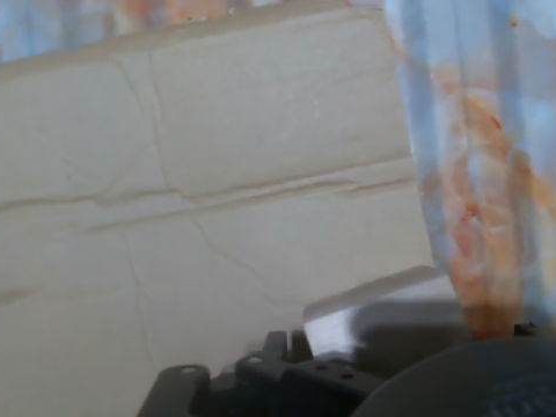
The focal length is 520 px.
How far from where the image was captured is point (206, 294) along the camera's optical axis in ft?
0.869

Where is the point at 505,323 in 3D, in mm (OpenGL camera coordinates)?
(115, -58, -259)

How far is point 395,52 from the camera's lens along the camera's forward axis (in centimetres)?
27.1

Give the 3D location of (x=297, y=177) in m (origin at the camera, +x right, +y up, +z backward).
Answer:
(0.010, 0.016, -0.265)

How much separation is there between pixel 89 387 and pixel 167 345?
43 millimetres

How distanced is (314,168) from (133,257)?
102mm

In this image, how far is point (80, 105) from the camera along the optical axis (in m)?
0.276

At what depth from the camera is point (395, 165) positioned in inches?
10.29

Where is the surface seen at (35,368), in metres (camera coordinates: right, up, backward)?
(-0.121, -0.080, -0.270)

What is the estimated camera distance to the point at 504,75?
0.267 metres

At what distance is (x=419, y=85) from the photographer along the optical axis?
26.9 cm

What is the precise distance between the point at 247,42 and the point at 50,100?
0.105 meters

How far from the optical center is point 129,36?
28.1cm

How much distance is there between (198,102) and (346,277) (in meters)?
0.117

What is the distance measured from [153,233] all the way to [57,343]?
72mm

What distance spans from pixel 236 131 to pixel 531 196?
0.154m

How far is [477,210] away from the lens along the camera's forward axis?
263mm

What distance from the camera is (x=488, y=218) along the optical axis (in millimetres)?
262
